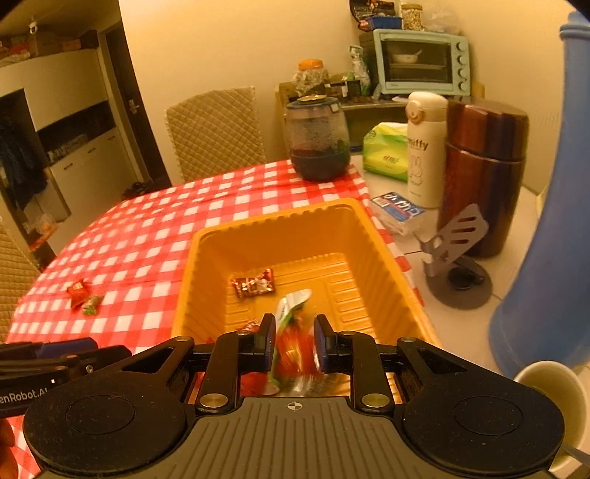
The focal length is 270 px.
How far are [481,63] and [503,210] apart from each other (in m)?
1.054

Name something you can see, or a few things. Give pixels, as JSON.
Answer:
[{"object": "red snack packet", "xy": [293, 352]}]

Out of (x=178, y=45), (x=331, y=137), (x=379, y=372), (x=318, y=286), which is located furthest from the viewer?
(x=178, y=45)

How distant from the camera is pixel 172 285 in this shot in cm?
37.1

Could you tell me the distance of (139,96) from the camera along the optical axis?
2419 millimetres

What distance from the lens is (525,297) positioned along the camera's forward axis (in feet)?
0.570

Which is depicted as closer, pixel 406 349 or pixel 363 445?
pixel 363 445

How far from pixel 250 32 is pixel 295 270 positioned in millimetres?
1294

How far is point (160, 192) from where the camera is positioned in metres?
0.680

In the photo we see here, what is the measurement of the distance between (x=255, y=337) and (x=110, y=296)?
0.400 metres

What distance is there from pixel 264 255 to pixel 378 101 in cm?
94.8

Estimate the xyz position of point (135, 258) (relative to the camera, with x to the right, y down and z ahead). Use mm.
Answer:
(-292, 6, 449)

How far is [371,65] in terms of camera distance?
966mm

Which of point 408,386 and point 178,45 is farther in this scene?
point 178,45

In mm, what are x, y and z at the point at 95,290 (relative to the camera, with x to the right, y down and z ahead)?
(-353, 64, 393)

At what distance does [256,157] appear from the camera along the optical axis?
1.195 m

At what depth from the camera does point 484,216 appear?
276mm

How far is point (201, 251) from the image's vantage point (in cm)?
32.2
